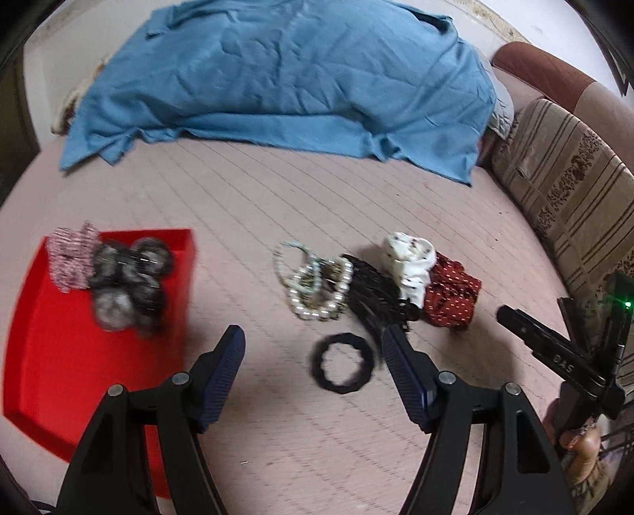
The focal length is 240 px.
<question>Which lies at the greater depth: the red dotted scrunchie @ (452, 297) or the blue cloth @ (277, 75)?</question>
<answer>The blue cloth is the farther one.</answer>
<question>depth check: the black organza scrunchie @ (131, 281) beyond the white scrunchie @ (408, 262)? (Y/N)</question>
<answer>N</answer>
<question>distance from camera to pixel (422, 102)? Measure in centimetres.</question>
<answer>It's roughly 39.8 centimetres from the lens.</answer>
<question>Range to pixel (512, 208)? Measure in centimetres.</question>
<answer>Maybe 46.0 centimetres.</answer>
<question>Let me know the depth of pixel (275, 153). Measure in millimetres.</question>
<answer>375 millimetres from the camera.</answer>
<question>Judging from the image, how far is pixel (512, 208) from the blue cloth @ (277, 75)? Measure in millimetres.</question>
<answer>Roughly 618 millimetres.</answer>
